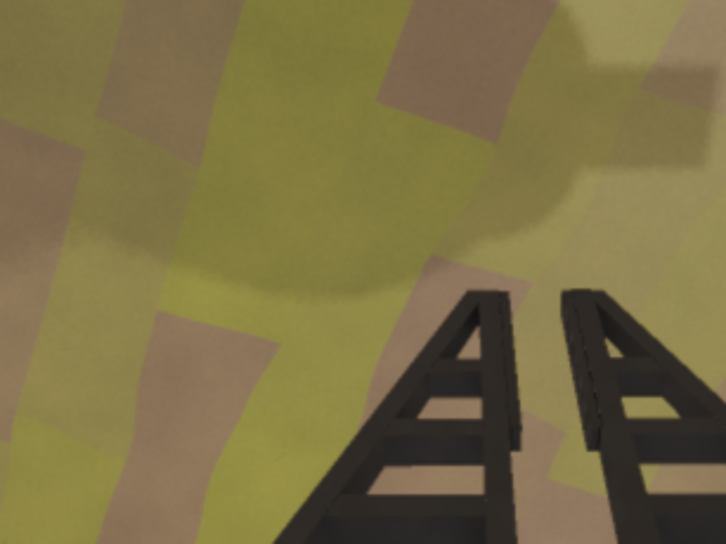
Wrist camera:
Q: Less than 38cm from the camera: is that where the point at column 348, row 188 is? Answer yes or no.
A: yes
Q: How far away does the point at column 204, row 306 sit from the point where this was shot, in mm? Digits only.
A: 174
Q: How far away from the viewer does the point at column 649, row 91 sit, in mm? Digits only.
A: 143
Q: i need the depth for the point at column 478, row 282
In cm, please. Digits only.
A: 16.5
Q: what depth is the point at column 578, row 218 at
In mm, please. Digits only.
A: 156
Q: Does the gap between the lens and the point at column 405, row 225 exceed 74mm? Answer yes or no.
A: yes
